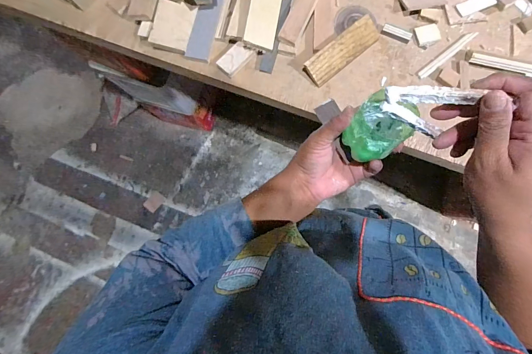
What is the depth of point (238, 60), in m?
0.554
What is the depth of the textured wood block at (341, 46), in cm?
55.8
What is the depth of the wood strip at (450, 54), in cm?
57.9
